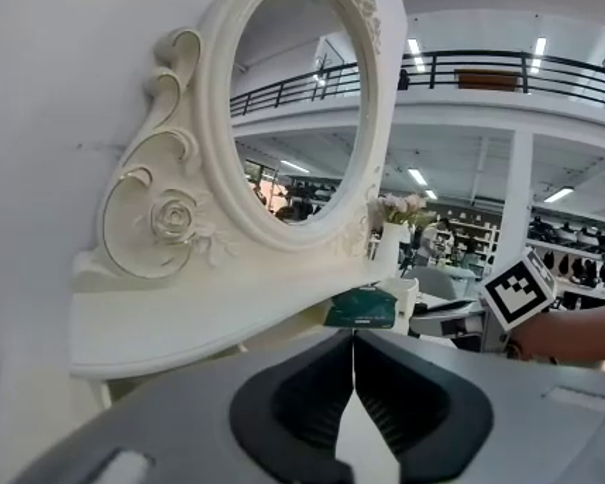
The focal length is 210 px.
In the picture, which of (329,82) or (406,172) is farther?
(406,172)

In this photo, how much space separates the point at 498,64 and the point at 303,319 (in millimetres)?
3608

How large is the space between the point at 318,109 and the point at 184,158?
3.716 meters

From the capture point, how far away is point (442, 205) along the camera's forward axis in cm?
450.8

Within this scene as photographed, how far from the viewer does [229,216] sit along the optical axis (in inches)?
12.99

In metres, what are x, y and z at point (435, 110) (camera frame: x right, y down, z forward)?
(1.595, -1.664, 2.038)

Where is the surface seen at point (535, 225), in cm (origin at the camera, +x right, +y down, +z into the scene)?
(268.5, -15.6, 157.4)

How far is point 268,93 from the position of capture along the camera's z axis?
13.536 ft

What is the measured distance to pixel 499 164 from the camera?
2419 mm

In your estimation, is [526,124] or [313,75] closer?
[526,124]

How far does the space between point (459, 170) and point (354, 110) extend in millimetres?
2354

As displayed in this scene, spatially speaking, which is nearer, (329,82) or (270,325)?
(270,325)

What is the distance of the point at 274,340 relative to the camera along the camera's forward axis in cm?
36.2

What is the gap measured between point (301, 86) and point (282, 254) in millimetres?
4414

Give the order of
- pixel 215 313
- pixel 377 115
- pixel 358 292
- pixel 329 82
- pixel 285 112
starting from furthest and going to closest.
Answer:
pixel 285 112, pixel 329 82, pixel 377 115, pixel 358 292, pixel 215 313

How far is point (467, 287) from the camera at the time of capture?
9.380 ft

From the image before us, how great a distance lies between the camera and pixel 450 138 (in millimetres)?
2371

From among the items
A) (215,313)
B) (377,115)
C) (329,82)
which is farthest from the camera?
(329,82)

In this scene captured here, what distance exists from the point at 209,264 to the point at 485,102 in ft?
9.722

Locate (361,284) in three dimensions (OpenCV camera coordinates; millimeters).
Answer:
(130, 97, 460)

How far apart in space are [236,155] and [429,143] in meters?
3.526

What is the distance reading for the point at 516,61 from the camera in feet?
4.251

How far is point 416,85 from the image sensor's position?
2283mm
